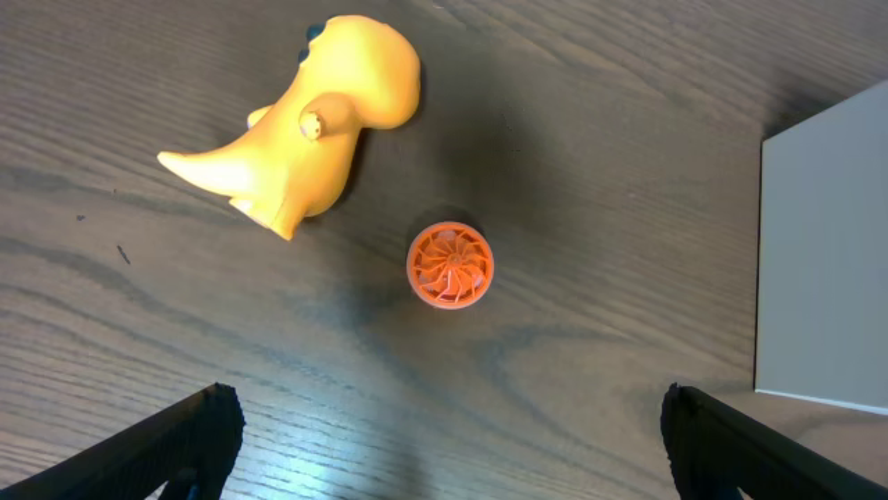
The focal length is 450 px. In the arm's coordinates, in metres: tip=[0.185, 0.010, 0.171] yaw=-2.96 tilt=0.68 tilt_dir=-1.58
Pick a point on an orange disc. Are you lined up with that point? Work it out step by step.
Orange disc: pixel (451, 256)
Where the gripper would land if lowered vertically: (399, 366)
Offset right in the picture: about 0.027 m
Offset up in the picture: about 0.064 m
Picture right, in the arm's axes = (cos(yaw), sin(yaw)) = (cos(-2.96), sin(-2.96)) = (-0.984, -0.181)
Picture up, in the arm's axes = (-sin(yaw), cos(yaw)) = (0.181, -0.984)
Move = offset right * picture right + offset up * picture up = 0.027 * (-0.984, -0.181) + 0.064 * (0.181, -0.984) = (-0.015, -0.068) m
Target = tip + move = (0.185, 0.010) + (-0.015, -0.068) = (0.170, -0.058) m
Distance to move = sqrt((-0.015)^2 + (-0.068)^2) = 0.070 m
Lined up (within 0.02 m)? 0.070 >= 0.02, so no
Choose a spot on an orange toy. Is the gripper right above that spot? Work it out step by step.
Orange toy: pixel (279, 168)
Where the gripper would land if lowered vertically: (399, 366)
Offset right in the picture: about -0.065 m
Offset up in the picture: about 0.098 m
Picture right, in the arm's axes = (cos(yaw), sin(yaw)) = (cos(-2.96), sin(-2.96)) = (-0.984, -0.181)
Picture up, in the arm's axes = (-sin(yaw), cos(yaw)) = (0.181, -0.984)
Move = offset right * picture right + offset up * picture up = -0.065 * (-0.984, -0.181) + 0.098 * (0.181, -0.984) = (0.082, -0.085) m
Target = tip + move = (0.185, 0.010) + (0.082, -0.085) = (0.267, -0.075) m
Distance to move = sqrt(0.082^2 + (-0.085)^2) = 0.118 m
Lined up (within 0.02 m)? 0.118 >= 0.02, so no
